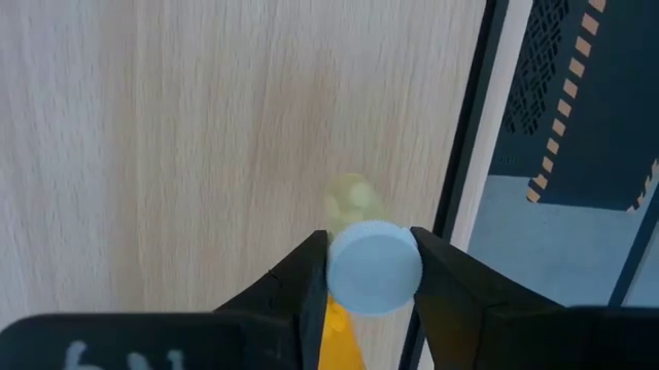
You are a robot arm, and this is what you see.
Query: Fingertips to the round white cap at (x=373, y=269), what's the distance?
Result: roughly 2.5 cm
